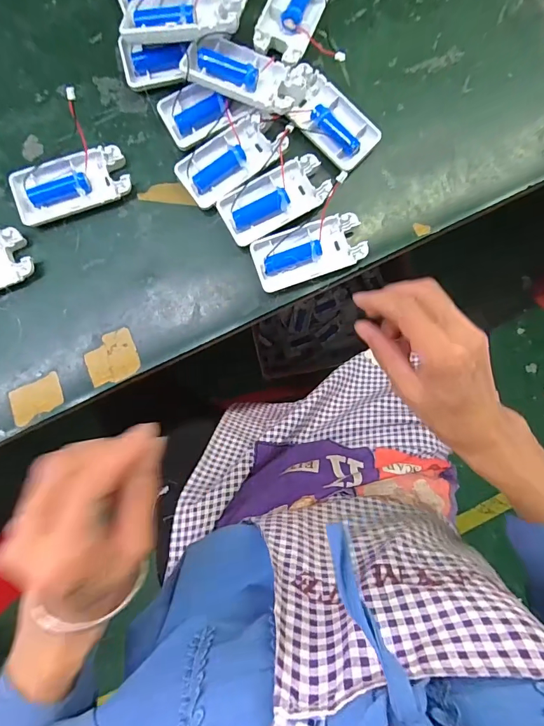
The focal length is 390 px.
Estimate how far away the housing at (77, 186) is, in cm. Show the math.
Edges: (13, 200), (125, 163)
Real size ≈ 9.8 cm
Size in the image = √((125 - 13)² + (200 - 163)²) = 118 px
Distance from the camera = focal length · real size / size in the image = 390 · 9.8 / 118 = 32.4 cm
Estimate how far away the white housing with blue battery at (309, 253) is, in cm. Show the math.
Edges: (259, 279), (367, 241)
Real size ≈ 9.8 cm
Size in the image = √((367 - 259)² + (279 - 241)²) = 114 px
Distance from the camera = focal length · real size / size in the image = 390 · 9.8 / 114 = 33.5 cm
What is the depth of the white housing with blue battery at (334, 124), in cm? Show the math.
Edges: (289, 73), (370, 152)
Real size ≈ 9.6 cm
Size in the image = √((370 - 289)² + (152 - 73)²) = 113 px
Distance from the camera = focal length · real size / size in the image = 390 · 9.6 / 113 = 33.1 cm
